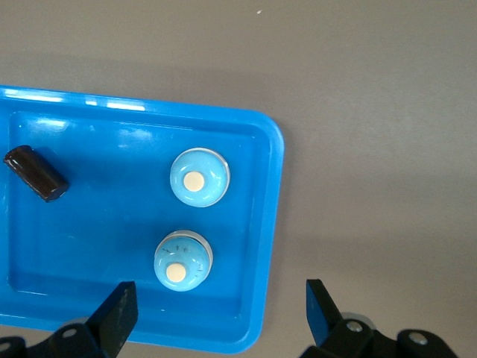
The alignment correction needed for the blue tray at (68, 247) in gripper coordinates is 19.1 cm left and 4.1 cm down.
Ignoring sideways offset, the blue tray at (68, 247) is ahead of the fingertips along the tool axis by 17.4 cm.
